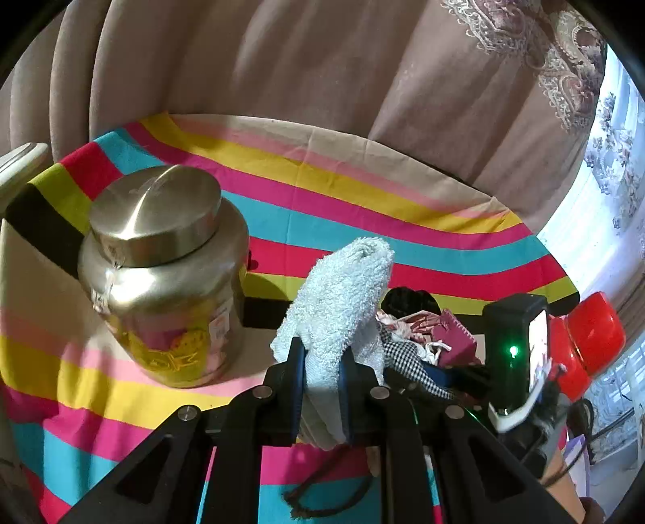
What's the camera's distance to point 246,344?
25.0 cm
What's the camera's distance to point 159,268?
11.8 cm
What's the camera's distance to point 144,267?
11.3 cm
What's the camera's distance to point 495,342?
10.6 cm
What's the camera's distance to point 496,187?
45.4 cm
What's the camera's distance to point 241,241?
16.3 cm
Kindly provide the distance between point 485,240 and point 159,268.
62.1 cm
